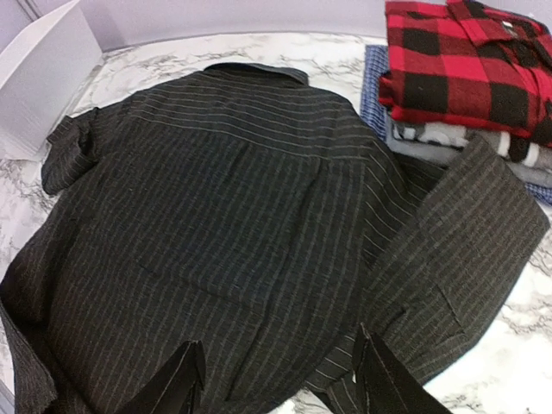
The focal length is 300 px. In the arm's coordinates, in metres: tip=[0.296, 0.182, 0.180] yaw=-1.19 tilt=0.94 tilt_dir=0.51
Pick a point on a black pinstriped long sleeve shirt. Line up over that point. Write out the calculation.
Black pinstriped long sleeve shirt: at (225, 216)
Where the gripper would land: (305, 348)
Error right in the image ≈ -0.076 m
Error up in the image ≈ 0.135 m
Image right, in the arm's axes = (cos(yaw), sin(yaw)) = (cos(-1.19), sin(-1.19)) = (0.372, -0.928)
Image up, in the arm's axes = (-sin(yaw), cos(yaw)) = (0.928, 0.372)
Move = error right · image right + error up · image up = -0.076 · (0.372, -0.928) + 0.135 · (0.928, 0.372) = (0.097, 0.121) m
Target = tip + move = (0.296, 0.182) + (0.097, 0.121) = (0.393, 0.303) m
Length of the move = √(0.097² + 0.121²) = 0.155 m
Lined up already (within 0.02 m)? 0.155 ≥ 0.02, so no
